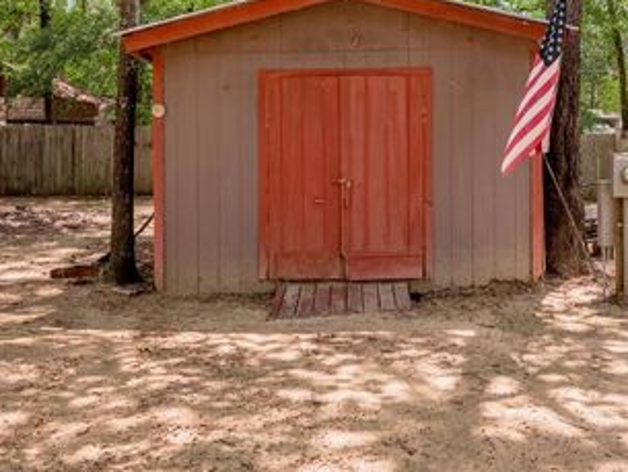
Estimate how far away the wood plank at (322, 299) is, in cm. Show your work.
Opposite edges: (323, 282), (323, 315)
True size: about 27.0 cm
Apparent size = 315 - 282 = 33 px
Focal length: about 770 px
Depth = focal length * true size / apparent size = 770 * 27.0 / 33 = 630.0 cm
